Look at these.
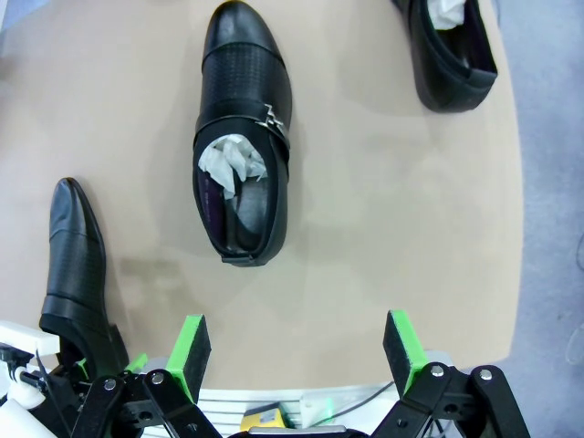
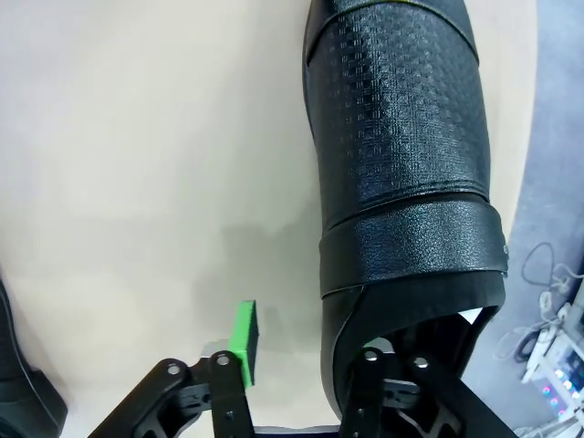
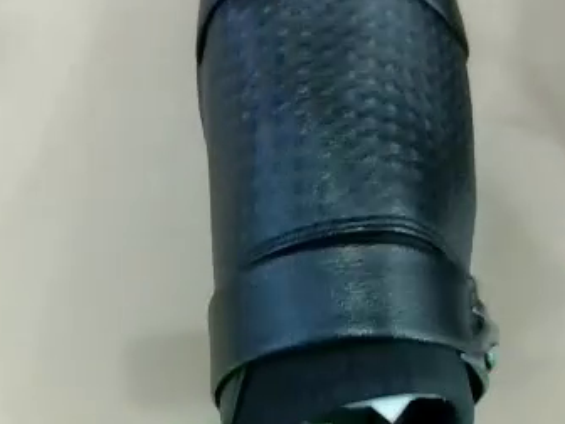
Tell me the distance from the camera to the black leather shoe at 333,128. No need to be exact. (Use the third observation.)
6 inches

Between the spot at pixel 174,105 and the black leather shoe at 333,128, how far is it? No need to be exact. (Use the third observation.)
3 inches

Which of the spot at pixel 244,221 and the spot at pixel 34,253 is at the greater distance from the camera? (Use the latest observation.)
the spot at pixel 34,253

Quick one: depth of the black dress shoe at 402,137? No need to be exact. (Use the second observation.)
4 inches

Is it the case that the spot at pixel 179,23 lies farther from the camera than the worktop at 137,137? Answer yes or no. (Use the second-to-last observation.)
no

